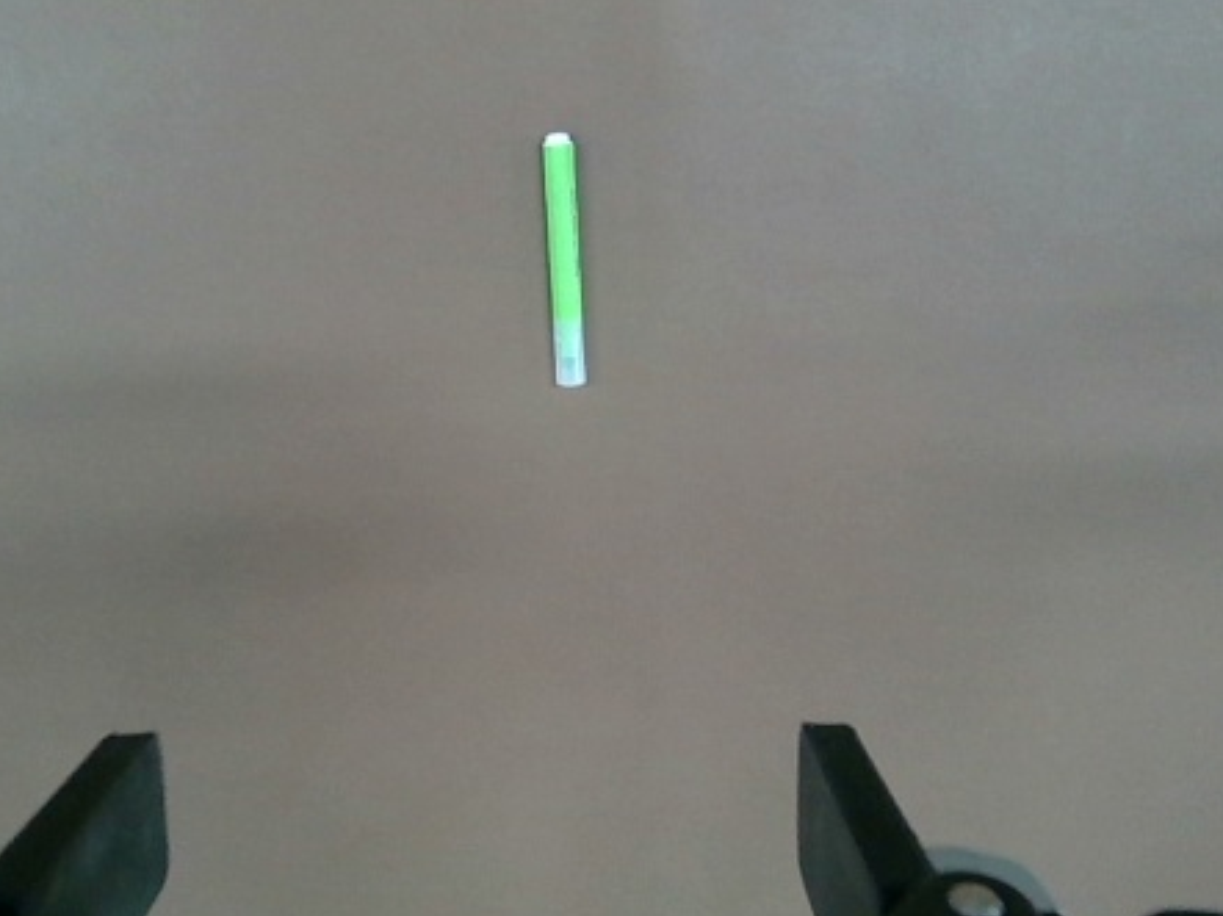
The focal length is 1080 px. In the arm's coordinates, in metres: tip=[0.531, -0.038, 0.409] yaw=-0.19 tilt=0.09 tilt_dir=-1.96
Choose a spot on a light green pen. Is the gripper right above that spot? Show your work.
Light green pen: pixel (560, 150)
Going straight down, the gripper lands at: (547, 322)
Gap right in the picture ≈ 0.008 m
Gap up in the picture ≈ 0.090 m
Picture right, in the arm's axes = (cos(yaw), sin(yaw)) = (cos(-0.19), sin(-0.19)) = (0.982, -0.189)
Picture up, in the arm's axes = (-sin(yaw), cos(yaw)) = (0.189, 0.982)
Move = gap right × picture right + gap up × picture up = 0.008 × (0.982, -0.189) + 0.090 × (0.189, 0.982) = (0.025, 0.087) m
Goal = tip + move = (0.531, -0.038) + (0.025, 0.087) = (0.556, 0.049) m
Length of the move = √(0.025² + 0.087²) = 0.091 m
Lined up (within 0.02 m)? 0.091 ≥ 0.02, so no
